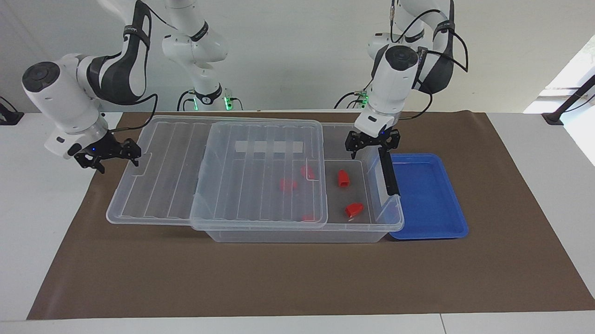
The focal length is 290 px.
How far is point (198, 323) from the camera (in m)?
0.77
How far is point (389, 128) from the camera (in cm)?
73.6
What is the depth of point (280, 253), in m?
0.89
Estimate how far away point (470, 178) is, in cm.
106.4
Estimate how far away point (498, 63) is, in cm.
182.0
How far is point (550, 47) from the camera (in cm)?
174.9
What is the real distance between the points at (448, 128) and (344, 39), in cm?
80.7
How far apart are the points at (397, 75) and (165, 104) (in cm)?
178.1
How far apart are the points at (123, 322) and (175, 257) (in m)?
0.20
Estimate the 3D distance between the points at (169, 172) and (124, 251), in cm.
29.7
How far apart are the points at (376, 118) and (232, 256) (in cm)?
58.5
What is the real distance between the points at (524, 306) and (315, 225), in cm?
64.7
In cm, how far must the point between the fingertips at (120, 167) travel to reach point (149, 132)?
14.1
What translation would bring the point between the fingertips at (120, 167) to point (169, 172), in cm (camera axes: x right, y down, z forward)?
15.0, 1.5, -0.8
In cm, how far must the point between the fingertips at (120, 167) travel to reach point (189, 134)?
21.8
